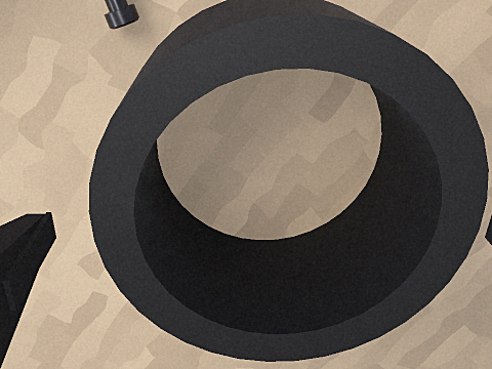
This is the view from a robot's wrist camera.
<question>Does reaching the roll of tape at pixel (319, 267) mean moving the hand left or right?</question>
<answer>right</answer>
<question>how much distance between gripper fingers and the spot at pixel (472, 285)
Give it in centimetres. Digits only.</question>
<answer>12.8</answer>
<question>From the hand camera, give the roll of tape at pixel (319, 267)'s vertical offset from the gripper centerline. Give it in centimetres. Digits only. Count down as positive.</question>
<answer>4.3</answer>
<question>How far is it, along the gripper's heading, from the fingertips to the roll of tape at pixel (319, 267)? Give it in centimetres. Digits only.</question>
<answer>4.0</answer>
